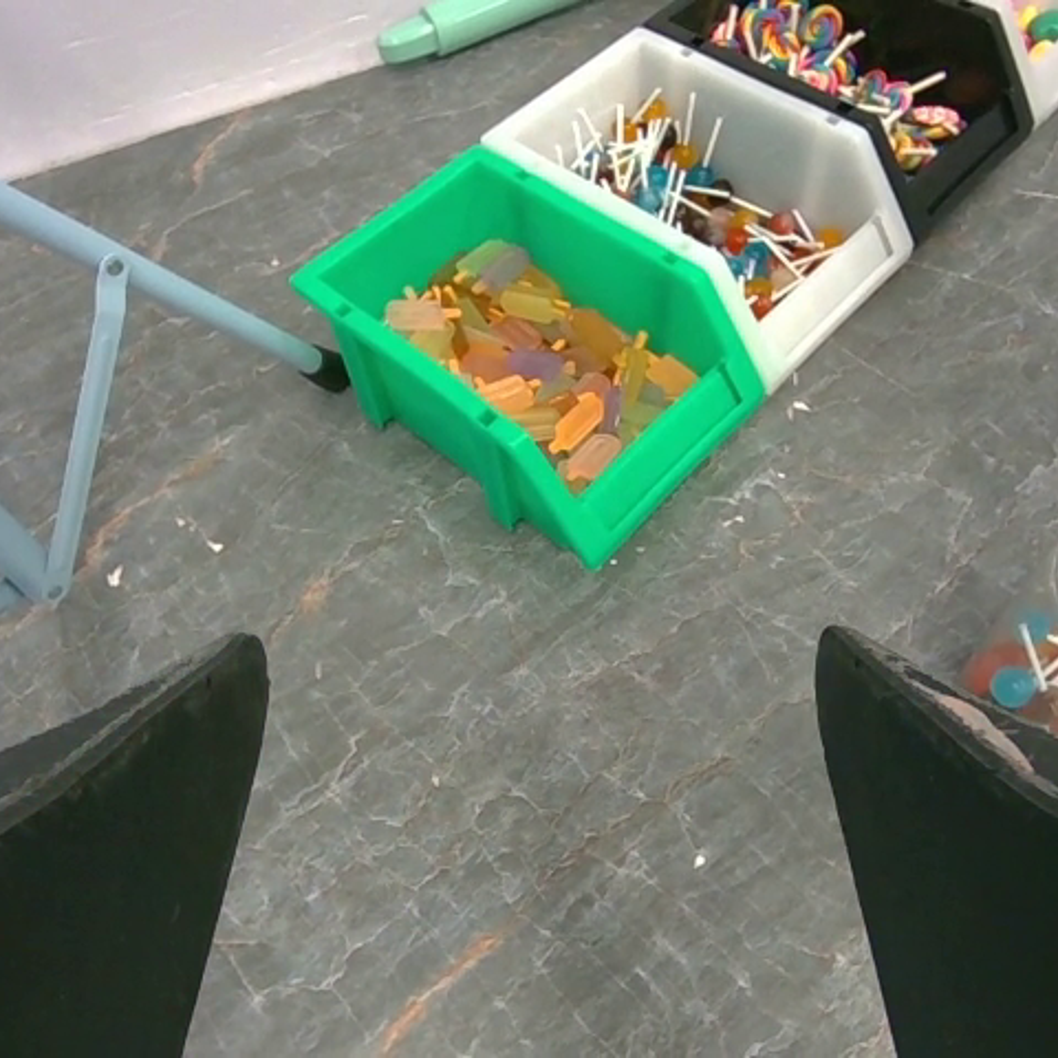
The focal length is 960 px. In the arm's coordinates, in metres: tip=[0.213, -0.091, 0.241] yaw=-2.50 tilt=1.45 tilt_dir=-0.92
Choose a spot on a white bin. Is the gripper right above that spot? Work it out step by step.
White bin: at (796, 155)
Spot straight below the gripper: (594, 926)
Offset right in the picture ~ 0.114 m
Offset up in the picture ~ 0.347 m
Picture right, in the arm's axes = (cos(yaw), sin(yaw)) = (cos(-2.50), sin(-2.50)) = (-0.801, -0.598)
Picture up, in the arm's axes = (-sin(yaw), cos(yaw)) = (0.598, -0.801)
Move = offset right * picture right + offset up * picture up = 0.114 * (-0.801, -0.598) + 0.347 * (0.598, -0.801) = (0.116, -0.346) m
Goal = tip + move = (0.213, -0.091) + (0.116, -0.346) = (0.329, -0.437) m
Distance to move = sqrt(0.116**2 + (-0.346)**2) = 0.365 m
Lined up (within 0.02 m)? 0.365 >= 0.02, so no
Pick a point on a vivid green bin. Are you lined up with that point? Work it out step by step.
Vivid green bin: at (483, 199)
Spot straight below the gripper: (594, 926)
Offset right in the picture ~ -0.041 m
Offset up in the picture ~ 0.323 m
Picture right, in the arm's axes = (cos(yaw), sin(yaw)) = (cos(-2.50), sin(-2.50)) = (-0.801, -0.598)
Picture up, in the arm's axes = (-sin(yaw), cos(yaw)) = (0.598, -0.801)
Move = offset right * picture right + offset up * picture up = -0.041 * (-0.801, -0.598) + 0.323 * (0.598, -0.801) = (0.226, -0.234) m
Goal = tip + move = (0.213, -0.091) + (0.226, -0.234) = (0.439, -0.325) m
Distance to move = sqrt(0.226**2 + (-0.234)**2) = 0.325 m
Lined up (within 0.02 m)? 0.325 >= 0.02, so no
